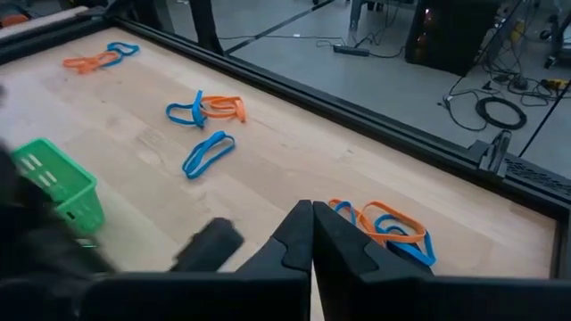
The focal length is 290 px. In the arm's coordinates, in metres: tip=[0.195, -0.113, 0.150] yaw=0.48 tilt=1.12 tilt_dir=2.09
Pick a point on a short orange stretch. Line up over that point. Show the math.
Short orange stretch: pixel (393, 236)
Going straight down, the gripper lands: below the picture
Offset right in the picture ≈ 0.074 m
Offset up in the picture ≈ 0.067 m
Picture right, in the arm's axes = (cos(yaw), sin(yaw)) = (cos(0.48), sin(0.48)) = (0.887, 0.462)
Picture up, in the arm's axes = (-sin(yaw), cos(yaw)) = (-0.462, 0.887)
Move = offset right · picture right + offset up · picture up = 0.074 · (0.887, 0.462) + 0.067 · (-0.462, 0.887) = (0.035, 0.094) m
Target = tip + move = (0.195, -0.113) + (0.035, 0.094) = (0.230, -0.019) m
Length of the move = √(0.035² + 0.094²) = 0.100 m
Lined up to begin with (within 0.02 m)? 0.100 ≥ 0.02, so no
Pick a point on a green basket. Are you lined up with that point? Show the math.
Green basket: pixel (45, 164)
Going straight down, the gripper lands: below the picture
Offset right in the picture ≈ -0.281 m
Offset up in the picture ≈ 0.146 m
Picture right, in the arm's axes = (cos(yaw), sin(yaw)) = (cos(0.48), sin(0.48)) = (0.887, 0.462)
Picture up, in the arm's axes = (-sin(yaw), cos(yaw)) = (-0.462, 0.887)
Move = offset right · picture right + offset up · picture up = -0.281 · (0.887, 0.462) + 0.146 · (-0.462, 0.887) = (-0.317, 0.000) m
Target = tip + move = (0.195, -0.113) + (-0.317, 0.000) = (-0.122, -0.113) m
Length of the move = √((-0.317)² + 0.000²) = 0.317 m
Lined up (within 0.02 m)? 0.317 ≥ 0.02, so no
